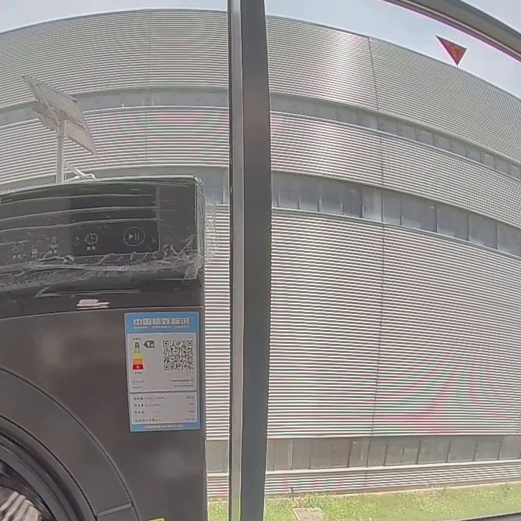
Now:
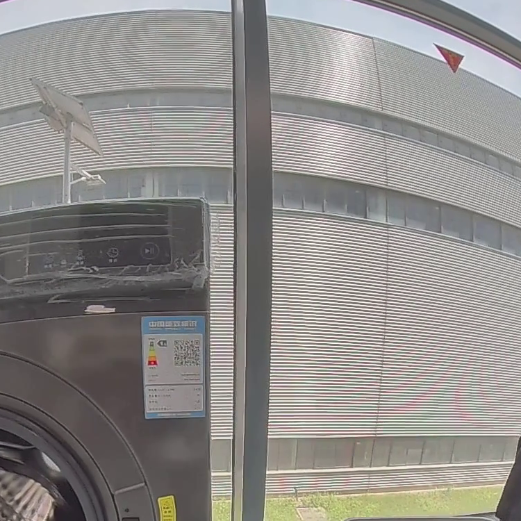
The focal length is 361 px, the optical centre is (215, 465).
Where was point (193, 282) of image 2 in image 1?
[185, 272]
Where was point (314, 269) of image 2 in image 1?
[314, 269]
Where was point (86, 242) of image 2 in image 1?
[61, 228]
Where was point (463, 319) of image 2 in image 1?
[466, 319]
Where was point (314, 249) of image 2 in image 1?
[313, 249]
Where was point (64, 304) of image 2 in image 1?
[36, 300]
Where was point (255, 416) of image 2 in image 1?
[253, 416]
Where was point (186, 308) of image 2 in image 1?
[177, 303]
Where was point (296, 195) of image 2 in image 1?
[292, 195]
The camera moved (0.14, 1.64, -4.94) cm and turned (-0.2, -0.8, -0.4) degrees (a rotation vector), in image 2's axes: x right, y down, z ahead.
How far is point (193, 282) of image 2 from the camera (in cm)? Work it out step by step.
Same point in image 1: (185, 272)
Lens distortion: too large to triangulate
Depth ≈ 34.0 cm
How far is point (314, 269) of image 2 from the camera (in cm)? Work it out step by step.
Same point in image 1: (314, 269)
Lens distortion: too large to triangulate
Depth ≈ 92.7 cm
